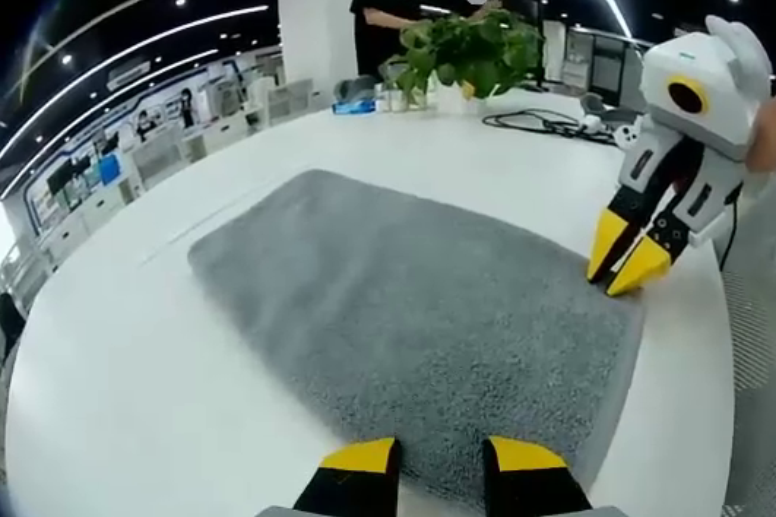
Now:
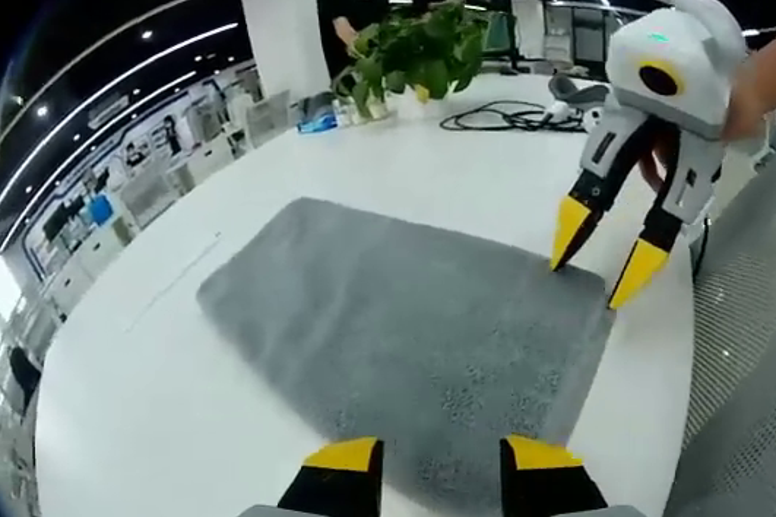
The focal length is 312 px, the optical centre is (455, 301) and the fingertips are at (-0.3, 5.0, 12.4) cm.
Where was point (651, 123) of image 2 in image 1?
[684, 143]
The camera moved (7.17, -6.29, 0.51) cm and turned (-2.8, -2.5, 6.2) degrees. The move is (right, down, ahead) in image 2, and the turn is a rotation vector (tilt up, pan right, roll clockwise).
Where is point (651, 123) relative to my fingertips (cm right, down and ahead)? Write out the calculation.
Match in image 1: (684, 143)
Lens distortion: too large to triangulate
Depth ≈ 16.0 cm
Right of the camera ≈ 13.8 cm
Down from the camera ≈ -12.5 cm
Offset = (right, down, depth) - fingertips = (13.8, -12.5, 16.0) - (-0.3, 5.0, 12.4) = (14.1, -17.5, 3.6) cm
Would the fingertips close on that exact spot? no
